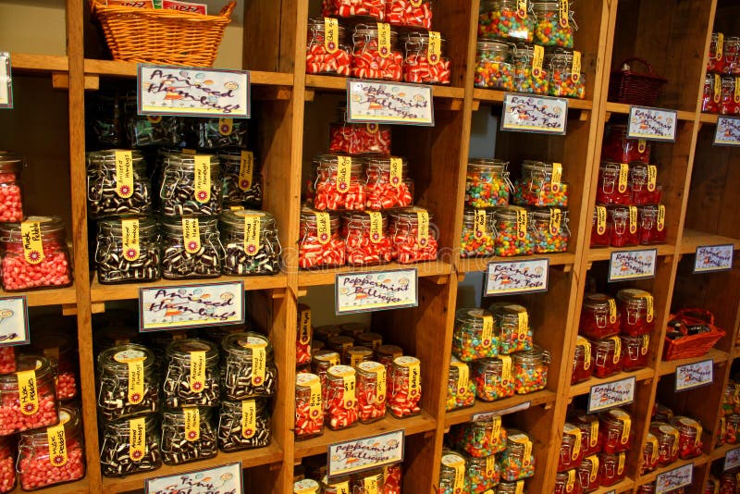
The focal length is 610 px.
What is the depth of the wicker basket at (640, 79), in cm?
227.1
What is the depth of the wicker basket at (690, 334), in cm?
267.8
